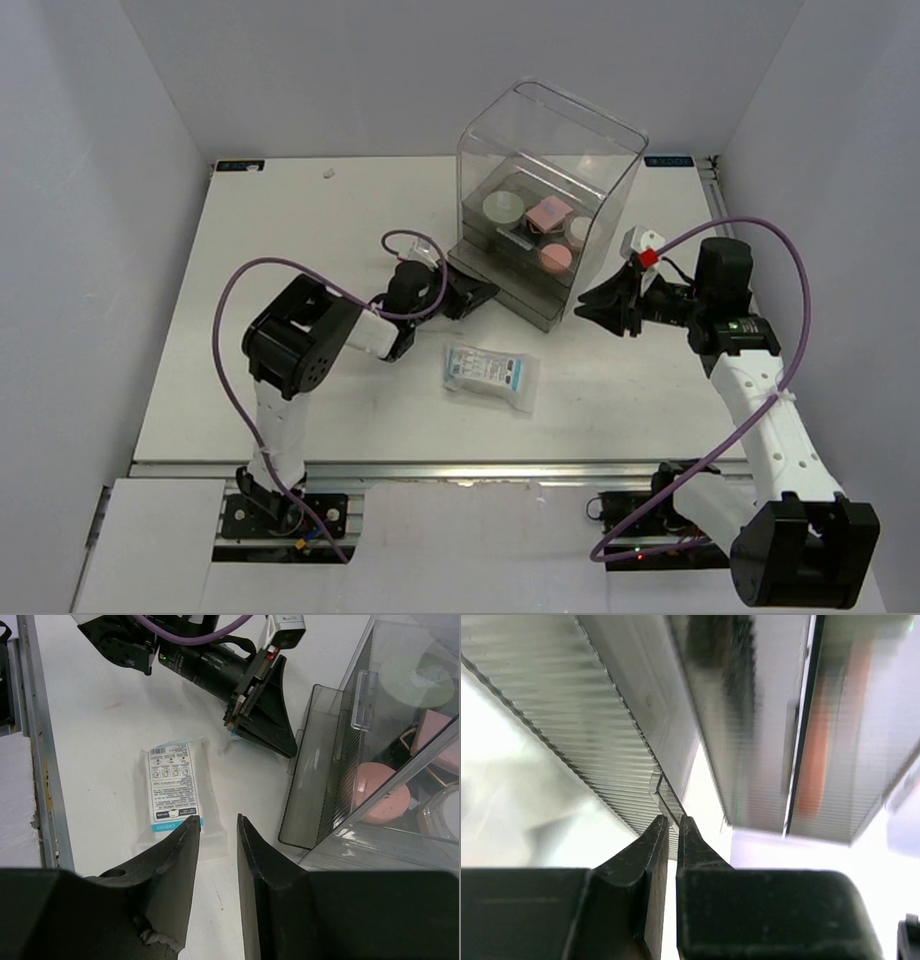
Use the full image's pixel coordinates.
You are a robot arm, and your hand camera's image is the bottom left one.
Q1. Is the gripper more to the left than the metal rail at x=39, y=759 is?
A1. no

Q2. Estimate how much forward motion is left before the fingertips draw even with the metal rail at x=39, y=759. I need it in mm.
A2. 222 mm from the fingertips.

